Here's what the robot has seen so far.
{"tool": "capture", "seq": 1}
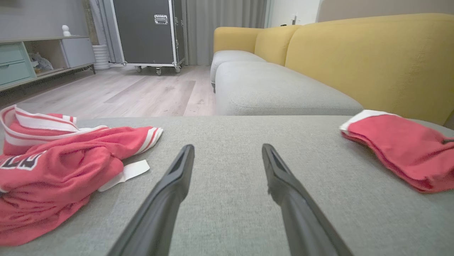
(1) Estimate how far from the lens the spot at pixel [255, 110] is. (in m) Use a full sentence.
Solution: Measured from the camera, the spot at pixel [255, 110] is 0.61 m away.
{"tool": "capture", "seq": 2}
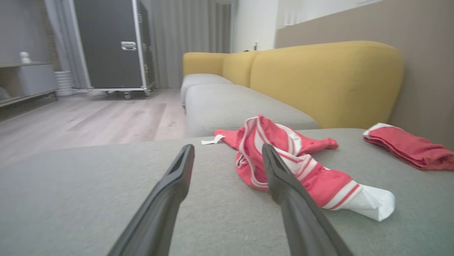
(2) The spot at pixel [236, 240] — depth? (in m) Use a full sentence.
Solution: Along the camera's viewing axis, the spot at pixel [236, 240] is 0.20 m out.
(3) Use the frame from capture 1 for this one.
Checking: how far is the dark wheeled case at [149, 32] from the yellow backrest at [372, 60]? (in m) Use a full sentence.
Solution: The segment joining the dark wheeled case at [149, 32] and the yellow backrest at [372, 60] has a length of 2.46 m.
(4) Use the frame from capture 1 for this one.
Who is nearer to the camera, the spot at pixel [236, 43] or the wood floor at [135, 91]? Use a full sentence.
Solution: Of the two, the spot at pixel [236, 43] and the wood floor at [135, 91], the one nearest the camera is the wood floor at [135, 91].
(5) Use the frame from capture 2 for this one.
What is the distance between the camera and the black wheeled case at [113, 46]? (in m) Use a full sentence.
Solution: Along the camera's viewing axis, the black wheeled case at [113, 46] is 2.16 m out.
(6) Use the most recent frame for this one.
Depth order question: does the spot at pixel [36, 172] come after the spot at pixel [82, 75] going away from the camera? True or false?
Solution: False.
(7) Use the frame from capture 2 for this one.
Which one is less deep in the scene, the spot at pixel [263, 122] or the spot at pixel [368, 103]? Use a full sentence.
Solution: Looking at the spot at pixel [263, 122] and the spot at pixel [368, 103], what sits nearer the lens is the spot at pixel [263, 122].
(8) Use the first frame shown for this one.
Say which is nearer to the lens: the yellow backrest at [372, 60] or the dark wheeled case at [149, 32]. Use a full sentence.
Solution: The yellow backrest at [372, 60] and the dark wheeled case at [149, 32] differ in depth, and the closer of them is the yellow backrest.
